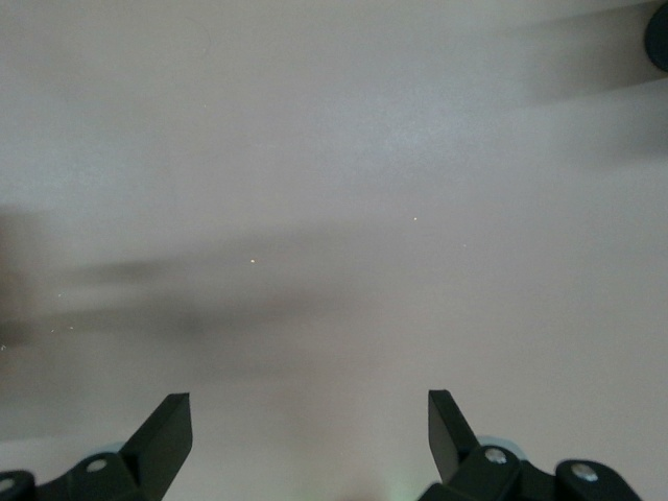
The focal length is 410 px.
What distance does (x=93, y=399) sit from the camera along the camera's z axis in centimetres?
65.6

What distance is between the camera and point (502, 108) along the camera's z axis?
21.44 inches

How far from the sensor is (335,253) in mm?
593

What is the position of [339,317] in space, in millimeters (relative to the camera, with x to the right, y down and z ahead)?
(5, 99, 612)

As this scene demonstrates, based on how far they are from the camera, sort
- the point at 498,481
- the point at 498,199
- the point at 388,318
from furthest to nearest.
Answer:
the point at 388,318
the point at 498,199
the point at 498,481

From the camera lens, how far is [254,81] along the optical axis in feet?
1.80

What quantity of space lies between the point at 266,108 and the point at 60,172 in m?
0.32

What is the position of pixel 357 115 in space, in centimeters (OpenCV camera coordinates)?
(2.9, -18.8, 55.4)

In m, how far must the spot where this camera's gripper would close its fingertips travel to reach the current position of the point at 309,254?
0.43

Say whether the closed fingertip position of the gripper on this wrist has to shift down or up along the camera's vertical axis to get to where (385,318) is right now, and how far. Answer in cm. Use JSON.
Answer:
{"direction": "down", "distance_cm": 4.1}

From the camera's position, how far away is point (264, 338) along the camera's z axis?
623mm

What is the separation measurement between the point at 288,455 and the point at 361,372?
0.633 ft

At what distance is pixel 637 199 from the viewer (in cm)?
56.1

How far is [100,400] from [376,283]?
0.49 metres

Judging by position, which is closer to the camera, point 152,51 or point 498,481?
point 498,481

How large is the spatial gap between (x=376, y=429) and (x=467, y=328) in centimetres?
22.0

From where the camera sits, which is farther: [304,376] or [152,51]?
[304,376]

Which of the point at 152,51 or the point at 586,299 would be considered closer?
the point at 152,51

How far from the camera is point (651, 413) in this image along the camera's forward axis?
0.62 m

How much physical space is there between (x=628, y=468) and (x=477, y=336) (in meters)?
0.34

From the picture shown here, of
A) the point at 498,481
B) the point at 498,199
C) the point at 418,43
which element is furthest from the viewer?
the point at 498,199

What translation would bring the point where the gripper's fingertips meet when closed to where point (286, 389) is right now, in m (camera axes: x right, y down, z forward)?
(-0.069, 0.159, 0.475)

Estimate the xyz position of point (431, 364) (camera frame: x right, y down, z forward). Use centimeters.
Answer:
(14.6, 17.4, 62.2)

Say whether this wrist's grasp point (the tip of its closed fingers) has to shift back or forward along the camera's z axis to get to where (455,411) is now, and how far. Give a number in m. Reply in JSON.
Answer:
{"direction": "back", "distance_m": 0.032}

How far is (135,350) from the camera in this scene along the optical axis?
0.64m

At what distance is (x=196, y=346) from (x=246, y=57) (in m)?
0.43

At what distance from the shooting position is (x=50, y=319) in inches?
24.81
